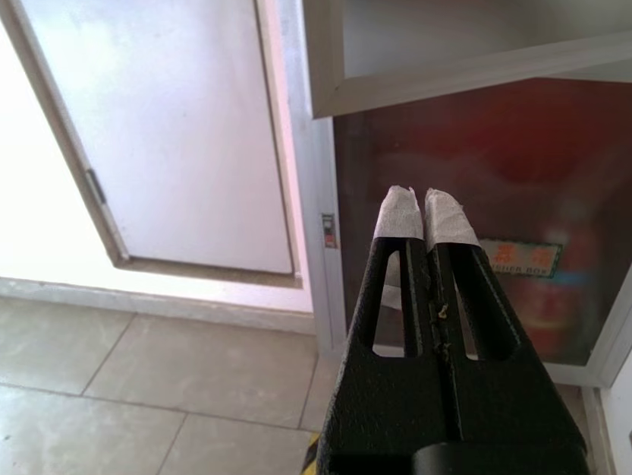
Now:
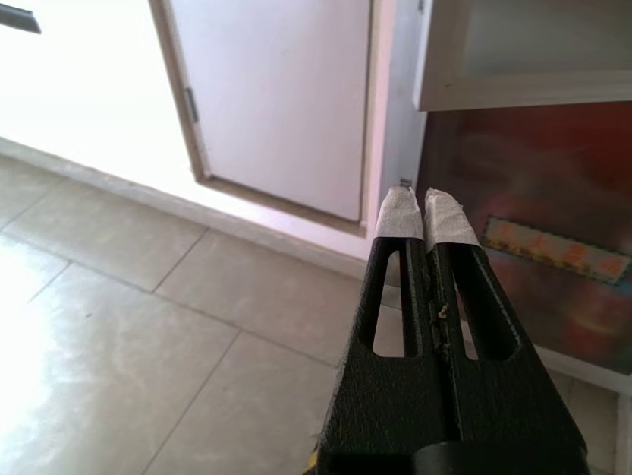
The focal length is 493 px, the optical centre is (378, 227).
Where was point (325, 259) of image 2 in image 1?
[266, 320]
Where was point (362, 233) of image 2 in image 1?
[298, 285]
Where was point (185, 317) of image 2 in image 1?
[122, 413]
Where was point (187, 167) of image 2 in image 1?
[103, 252]
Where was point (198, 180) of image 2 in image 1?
[117, 264]
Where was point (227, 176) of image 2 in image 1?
[147, 255]
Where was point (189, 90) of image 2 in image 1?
[91, 171]
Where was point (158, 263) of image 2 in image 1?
[84, 362]
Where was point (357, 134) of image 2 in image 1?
[274, 184]
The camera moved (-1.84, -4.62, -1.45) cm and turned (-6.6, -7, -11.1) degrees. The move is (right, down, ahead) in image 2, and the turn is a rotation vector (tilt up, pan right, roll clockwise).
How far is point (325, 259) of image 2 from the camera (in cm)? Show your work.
Same point in image 1: (266, 320)
Lens distortion: small
With the camera's turn undone = (266, 320) rotated by (6.6, 7, 11.1) degrees = (319, 244)
Parallax in y = 244 - 259 = -15 px
Pixels from centre = 244 - 227 = 17 px
Depth = (focal length * move down - pixels from centre * move ahead) / parallax = (493 * (-4.62) - 17 * (-1.45)) / (-15) = (-2277.66 - (-24.65)) / (-15) = -2253.01 / (-15) = 150.2 cm
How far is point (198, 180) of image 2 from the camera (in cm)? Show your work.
Same point in image 1: (117, 264)
Lens distortion: small
With the camera's turn undone = (117, 264) rotated by (6.6, 7, 11.1) degrees = (192, 164)
Parallax in y = 164 - 180 = -16 px
Pixels from centre = 164 - 227 = -63 px
Depth = (focal length * move down - pixels from centre * move ahead) / parallax = (493 * (-4.62) - (-63) * (-1.45)) / (-16) = (-2277.66 - 91.35) / (-16) = -2369.01 / (-16) = 148.1 cm
